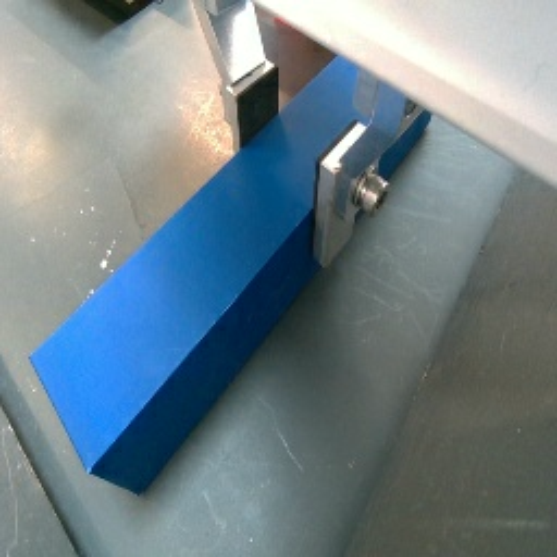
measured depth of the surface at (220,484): 12 centimetres
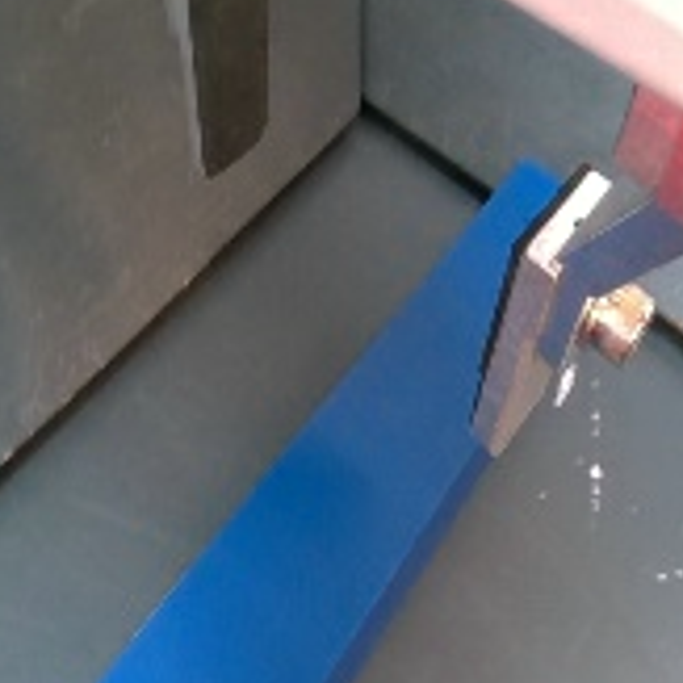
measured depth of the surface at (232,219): 25 centimetres
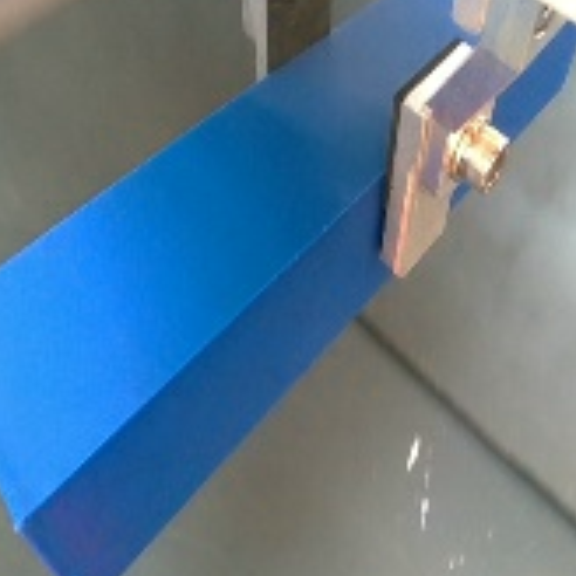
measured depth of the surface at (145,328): 11 centimetres
